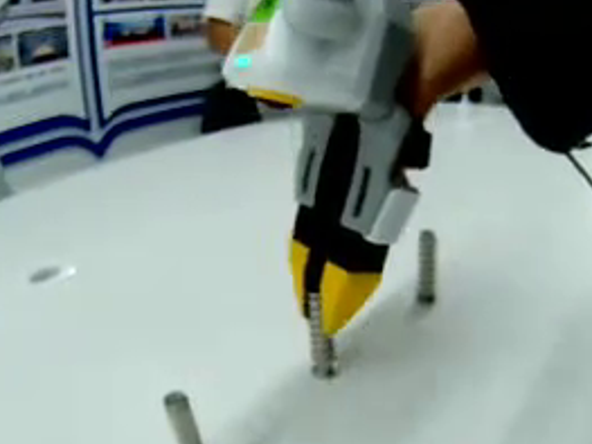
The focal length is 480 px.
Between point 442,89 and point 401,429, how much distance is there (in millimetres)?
180

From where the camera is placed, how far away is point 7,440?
24.2 centimetres

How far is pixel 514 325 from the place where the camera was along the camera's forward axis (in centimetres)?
31.5

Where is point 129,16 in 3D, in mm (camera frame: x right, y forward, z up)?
(-855, 2166, 1046)

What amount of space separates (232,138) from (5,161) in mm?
1336

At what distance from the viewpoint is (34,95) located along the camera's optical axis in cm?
191.1

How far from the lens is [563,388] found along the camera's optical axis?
0.803 ft

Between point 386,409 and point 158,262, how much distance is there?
31.1 centimetres

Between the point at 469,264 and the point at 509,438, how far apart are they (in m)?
0.219

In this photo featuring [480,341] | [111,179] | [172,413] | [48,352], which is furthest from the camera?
[111,179]

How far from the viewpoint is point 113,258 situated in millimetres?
515

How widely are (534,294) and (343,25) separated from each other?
0.925 ft

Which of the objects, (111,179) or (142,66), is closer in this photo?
(111,179)

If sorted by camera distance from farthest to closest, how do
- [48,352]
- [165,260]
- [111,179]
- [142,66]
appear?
[142,66] → [111,179] → [165,260] → [48,352]

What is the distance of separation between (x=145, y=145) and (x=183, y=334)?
223.0 cm

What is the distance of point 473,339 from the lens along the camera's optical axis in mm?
307

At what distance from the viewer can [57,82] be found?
1.980 m

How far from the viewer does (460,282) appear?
0.386m

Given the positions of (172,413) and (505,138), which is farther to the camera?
(505,138)

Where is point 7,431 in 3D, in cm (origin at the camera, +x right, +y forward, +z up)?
(-19.3, 25.0, -13.0)

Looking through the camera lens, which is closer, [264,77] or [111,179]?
[264,77]

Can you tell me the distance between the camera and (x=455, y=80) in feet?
0.738

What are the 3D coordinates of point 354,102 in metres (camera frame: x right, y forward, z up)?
(0.025, 0.206, 0.053)
